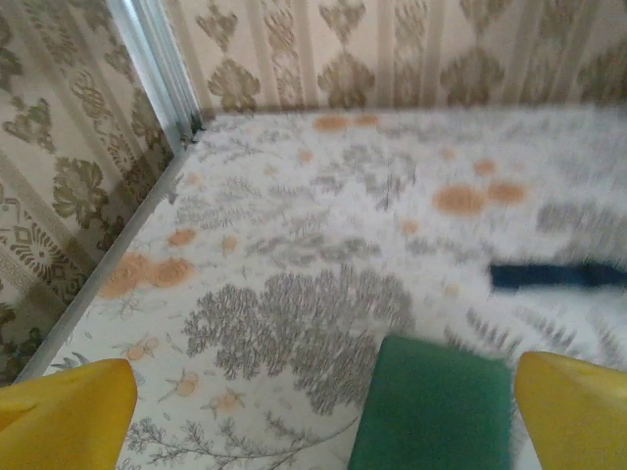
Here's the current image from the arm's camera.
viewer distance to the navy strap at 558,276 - 10.1 in
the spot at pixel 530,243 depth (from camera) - 11.0 in
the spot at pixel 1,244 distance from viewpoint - 11.5 in
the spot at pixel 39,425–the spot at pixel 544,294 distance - 10.6 in
